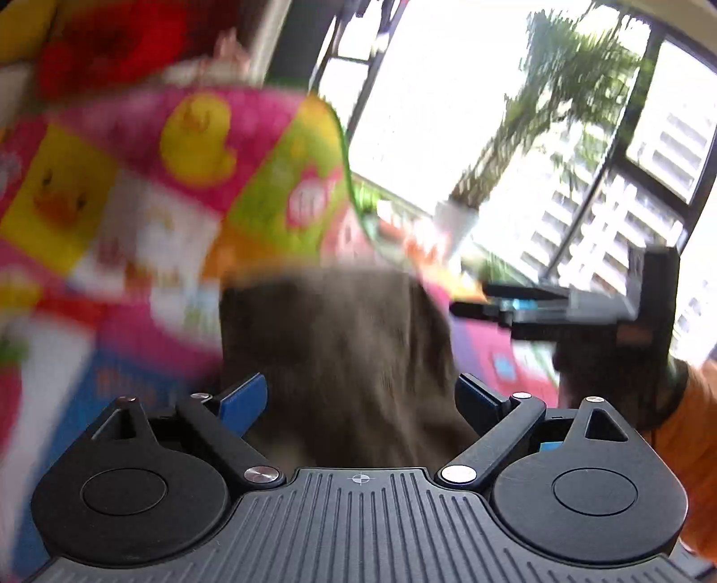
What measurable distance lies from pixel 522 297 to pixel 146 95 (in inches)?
21.63

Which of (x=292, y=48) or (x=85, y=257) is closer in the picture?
(x=85, y=257)

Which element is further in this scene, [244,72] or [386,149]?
[386,149]

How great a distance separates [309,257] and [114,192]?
356mm

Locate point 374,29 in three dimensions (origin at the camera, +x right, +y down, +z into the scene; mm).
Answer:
(126, -2239, 2159)

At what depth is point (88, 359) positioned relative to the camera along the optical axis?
0.186 metres

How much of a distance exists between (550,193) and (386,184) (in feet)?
4.178

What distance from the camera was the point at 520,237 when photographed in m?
1.959

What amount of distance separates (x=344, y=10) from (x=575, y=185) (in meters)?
1.952

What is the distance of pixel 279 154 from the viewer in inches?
18.32

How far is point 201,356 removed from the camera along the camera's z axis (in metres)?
0.241

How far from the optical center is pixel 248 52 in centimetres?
64.3

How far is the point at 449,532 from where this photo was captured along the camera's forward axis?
45 mm

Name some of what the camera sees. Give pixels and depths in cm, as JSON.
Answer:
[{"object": "potted plant", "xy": [457, 215], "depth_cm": 174.2}, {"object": "colourful play mat", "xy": [135, 233], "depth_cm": 39.7}]

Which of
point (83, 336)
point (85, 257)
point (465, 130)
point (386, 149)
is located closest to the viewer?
point (83, 336)

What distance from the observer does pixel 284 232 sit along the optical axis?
0.552 m

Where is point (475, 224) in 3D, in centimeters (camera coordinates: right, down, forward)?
(64.6, -39.9, 177.0)

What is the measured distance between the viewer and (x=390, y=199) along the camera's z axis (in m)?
2.408
